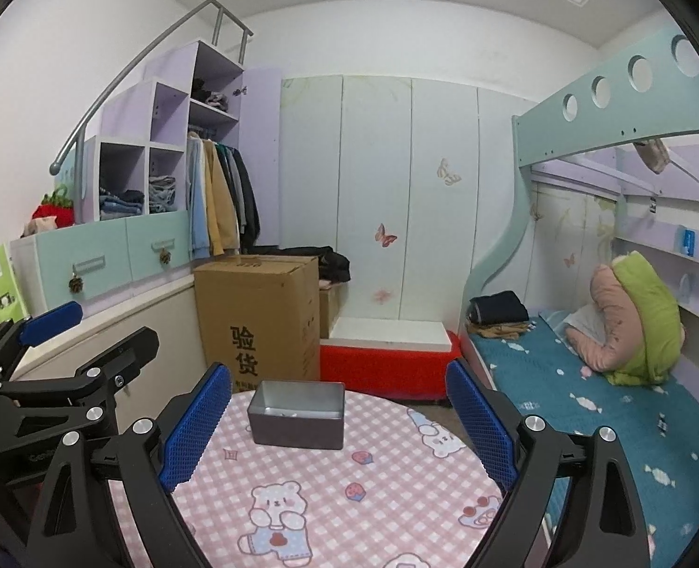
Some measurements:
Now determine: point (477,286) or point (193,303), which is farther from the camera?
point (477,286)
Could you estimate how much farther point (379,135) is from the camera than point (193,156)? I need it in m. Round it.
roughly 0.4 m
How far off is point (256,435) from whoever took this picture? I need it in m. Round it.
roughly 0.4 m
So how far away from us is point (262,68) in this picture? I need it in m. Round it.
roughly 1.4 m
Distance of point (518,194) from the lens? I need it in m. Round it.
roughly 1.4 m
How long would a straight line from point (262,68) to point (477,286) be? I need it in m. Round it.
roughly 1.9 m
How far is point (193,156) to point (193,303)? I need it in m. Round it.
roughly 0.7 m
